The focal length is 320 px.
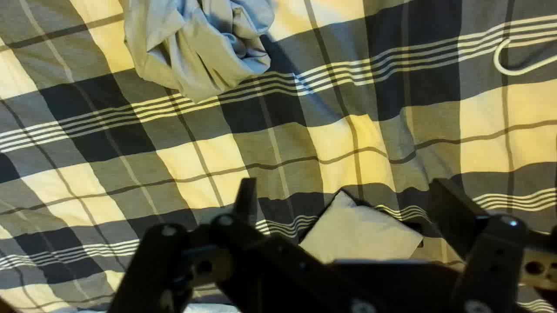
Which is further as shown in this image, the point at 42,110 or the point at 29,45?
the point at 42,110

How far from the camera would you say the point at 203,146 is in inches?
24.03

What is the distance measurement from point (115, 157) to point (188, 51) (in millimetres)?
318

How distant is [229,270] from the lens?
117 mm

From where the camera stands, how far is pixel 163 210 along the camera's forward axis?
706mm

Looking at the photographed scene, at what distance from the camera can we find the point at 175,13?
0.387 metres

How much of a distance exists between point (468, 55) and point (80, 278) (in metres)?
0.993

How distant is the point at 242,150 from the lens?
60.5 cm

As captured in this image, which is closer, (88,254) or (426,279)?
(426,279)

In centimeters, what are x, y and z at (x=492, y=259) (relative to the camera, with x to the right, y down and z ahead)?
(5.8, 2.8, 8.8)

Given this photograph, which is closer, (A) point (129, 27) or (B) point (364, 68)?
(A) point (129, 27)

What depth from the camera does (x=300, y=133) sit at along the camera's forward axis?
1.872 ft

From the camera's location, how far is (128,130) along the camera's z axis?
1.981ft

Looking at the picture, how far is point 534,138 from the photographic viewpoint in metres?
0.537

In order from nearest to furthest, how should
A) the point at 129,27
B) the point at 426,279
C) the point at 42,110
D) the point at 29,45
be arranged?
the point at 426,279 < the point at 129,27 < the point at 29,45 < the point at 42,110

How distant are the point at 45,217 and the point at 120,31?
50.0 cm

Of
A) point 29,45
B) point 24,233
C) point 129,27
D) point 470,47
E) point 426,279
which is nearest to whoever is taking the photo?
point 426,279

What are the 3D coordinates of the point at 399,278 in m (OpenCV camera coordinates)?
(0.033, 0.034, 0.090)

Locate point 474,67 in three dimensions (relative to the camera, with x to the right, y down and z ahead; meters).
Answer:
(0.294, -0.138, 0.486)

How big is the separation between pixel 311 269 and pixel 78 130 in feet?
2.178

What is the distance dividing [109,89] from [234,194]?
0.302m

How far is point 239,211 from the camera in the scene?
12.6cm

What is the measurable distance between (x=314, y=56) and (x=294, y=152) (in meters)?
0.176
